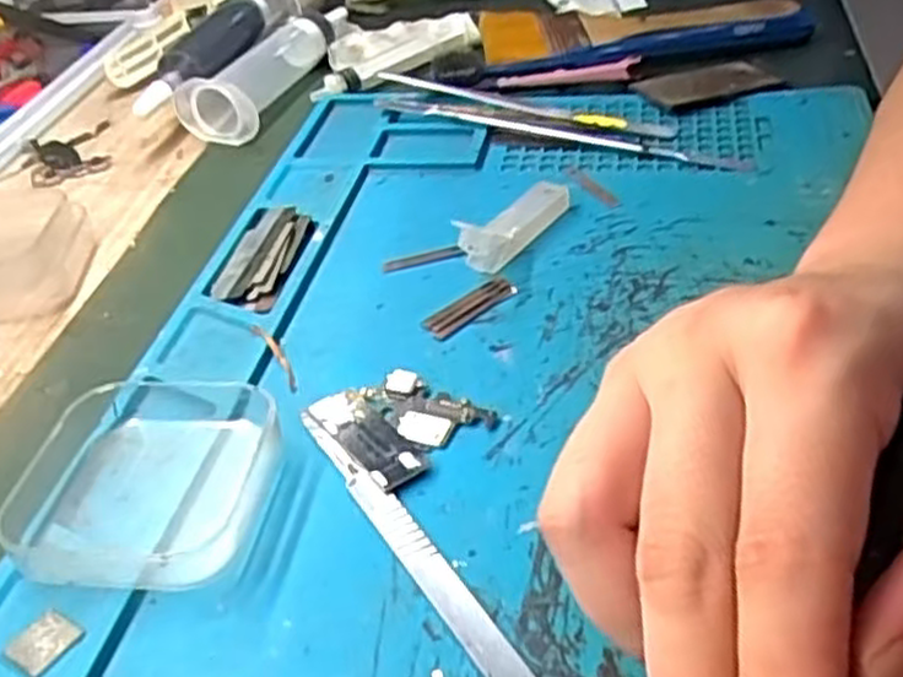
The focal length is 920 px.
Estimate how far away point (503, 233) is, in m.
0.33
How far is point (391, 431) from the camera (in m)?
0.27
